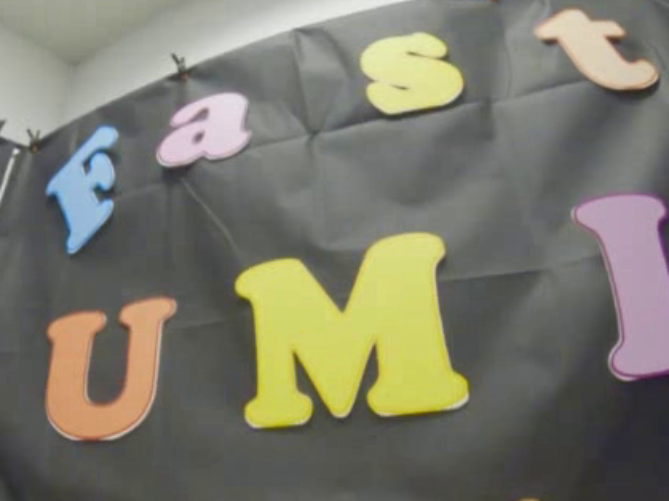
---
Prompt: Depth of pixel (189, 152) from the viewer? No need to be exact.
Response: Roughly 116 cm

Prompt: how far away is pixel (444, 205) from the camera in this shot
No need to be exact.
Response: Roughly 87 cm

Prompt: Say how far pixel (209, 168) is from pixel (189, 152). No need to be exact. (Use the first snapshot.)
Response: Roughly 10 cm

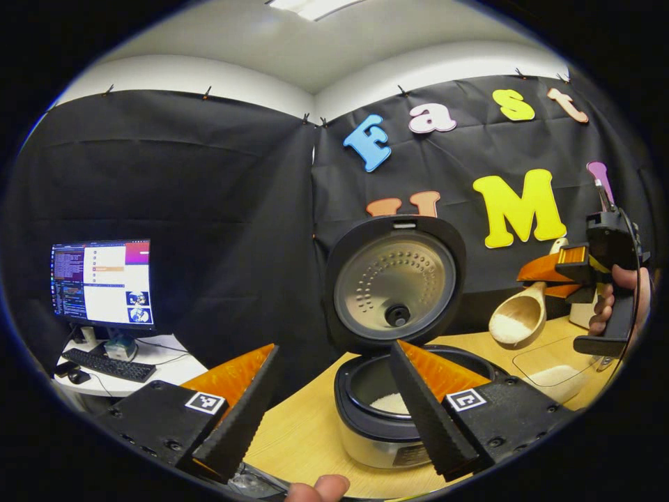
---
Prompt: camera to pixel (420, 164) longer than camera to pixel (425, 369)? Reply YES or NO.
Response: YES

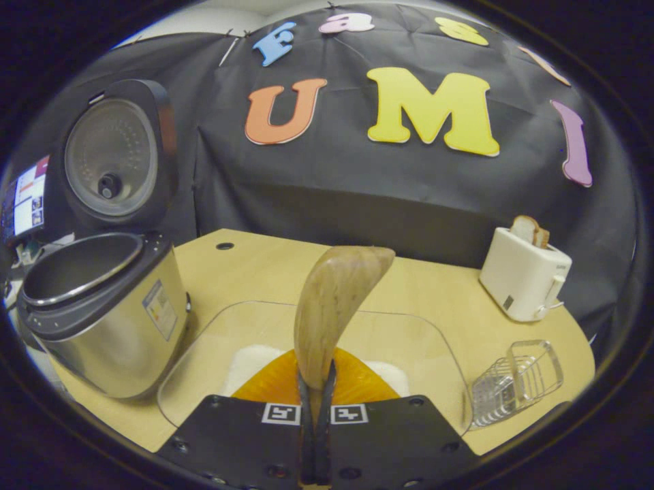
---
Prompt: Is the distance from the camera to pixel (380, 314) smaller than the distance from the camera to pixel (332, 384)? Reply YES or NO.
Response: NO

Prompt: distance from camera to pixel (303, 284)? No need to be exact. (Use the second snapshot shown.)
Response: Roughly 95 cm

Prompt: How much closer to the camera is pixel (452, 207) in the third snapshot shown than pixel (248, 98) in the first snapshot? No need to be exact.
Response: 67 cm

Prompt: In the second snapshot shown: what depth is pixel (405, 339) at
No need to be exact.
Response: Roughly 32 cm

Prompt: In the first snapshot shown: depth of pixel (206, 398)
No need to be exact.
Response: Roughly 84 cm

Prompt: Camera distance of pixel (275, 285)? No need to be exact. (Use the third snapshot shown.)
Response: Roughly 42 cm

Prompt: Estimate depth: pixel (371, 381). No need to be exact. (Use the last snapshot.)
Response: Roughly 9 cm

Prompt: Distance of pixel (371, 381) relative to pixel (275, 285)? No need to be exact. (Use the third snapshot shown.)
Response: Roughly 35 cm

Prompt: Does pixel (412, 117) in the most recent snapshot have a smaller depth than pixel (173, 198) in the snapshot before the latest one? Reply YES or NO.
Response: YES

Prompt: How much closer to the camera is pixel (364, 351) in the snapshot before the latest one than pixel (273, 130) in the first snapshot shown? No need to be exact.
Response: 78 cm

